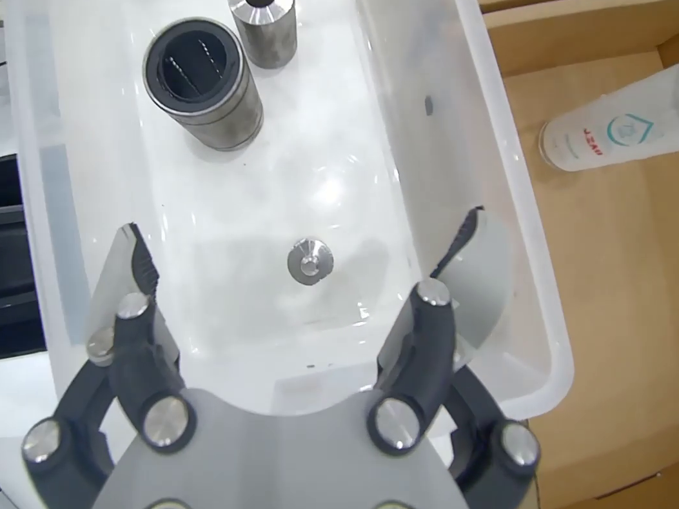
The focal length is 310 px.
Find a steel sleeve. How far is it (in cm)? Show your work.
Position in the image: (263, 13)
Edge pixels: (233, 17), (295, 14)
Span in pixels = √((295 - 233)² + (17 - 14)²) = 62 px
Real span ≈ 3.5 cm
Depth = focal length · real span / span in pixels = 310 · 3.5 / 62 = 17.5 cm
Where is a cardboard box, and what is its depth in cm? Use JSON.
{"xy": [604, 268], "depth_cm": 19.9}
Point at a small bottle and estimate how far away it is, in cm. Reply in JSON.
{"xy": [628, 128], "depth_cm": 14.1}
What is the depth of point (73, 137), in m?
0.162
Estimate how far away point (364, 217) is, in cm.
20.8
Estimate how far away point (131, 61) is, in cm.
21.9
